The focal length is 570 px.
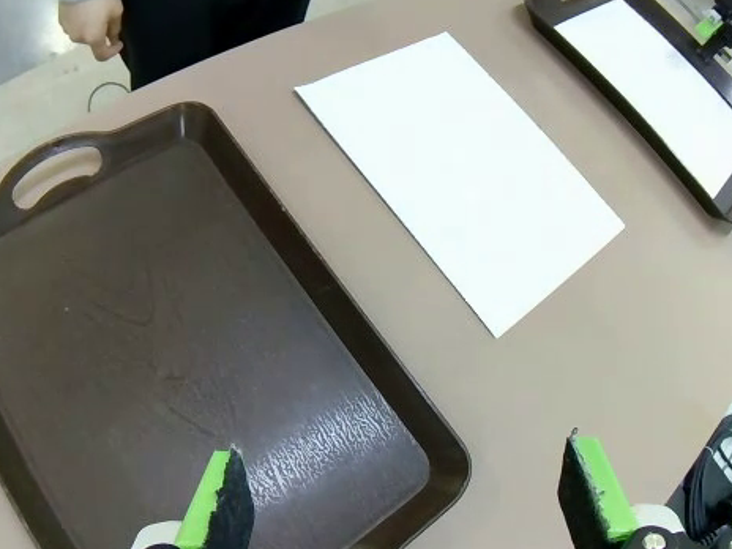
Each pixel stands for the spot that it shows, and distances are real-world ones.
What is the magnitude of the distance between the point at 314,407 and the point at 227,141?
22.9 cm

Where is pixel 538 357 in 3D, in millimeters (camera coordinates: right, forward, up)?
(148, 471, -71)

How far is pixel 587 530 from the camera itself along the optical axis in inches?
4.16

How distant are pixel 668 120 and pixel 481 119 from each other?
0.928 feet

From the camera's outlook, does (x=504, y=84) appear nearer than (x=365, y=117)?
No

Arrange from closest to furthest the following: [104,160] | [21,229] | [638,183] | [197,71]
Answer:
1. [21,229]
2. [104,160]
3. [197,71]
4. [638,183]

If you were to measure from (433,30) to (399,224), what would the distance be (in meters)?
0.267

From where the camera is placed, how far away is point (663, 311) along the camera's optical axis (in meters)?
0.525

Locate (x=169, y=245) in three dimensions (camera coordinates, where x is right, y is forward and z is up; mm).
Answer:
(-155, 432, 23)

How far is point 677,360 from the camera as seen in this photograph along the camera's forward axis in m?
0.505

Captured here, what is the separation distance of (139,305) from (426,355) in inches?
8.92

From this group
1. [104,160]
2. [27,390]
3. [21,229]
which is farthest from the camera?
[104,160]

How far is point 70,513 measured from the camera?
33.5 cm

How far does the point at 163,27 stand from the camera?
0.693 m

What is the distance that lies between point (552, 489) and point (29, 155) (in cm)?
50.7

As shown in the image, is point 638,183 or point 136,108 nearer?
point 136,108

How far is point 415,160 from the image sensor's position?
523mm

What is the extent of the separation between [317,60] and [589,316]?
364mm

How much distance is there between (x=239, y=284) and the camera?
1.419 feet

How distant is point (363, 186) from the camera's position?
1.637ft

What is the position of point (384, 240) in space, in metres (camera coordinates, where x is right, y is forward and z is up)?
(0.015, 0.481, 0.029)

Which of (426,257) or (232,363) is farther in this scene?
(426,257)

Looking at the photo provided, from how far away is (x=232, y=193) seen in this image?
463mm
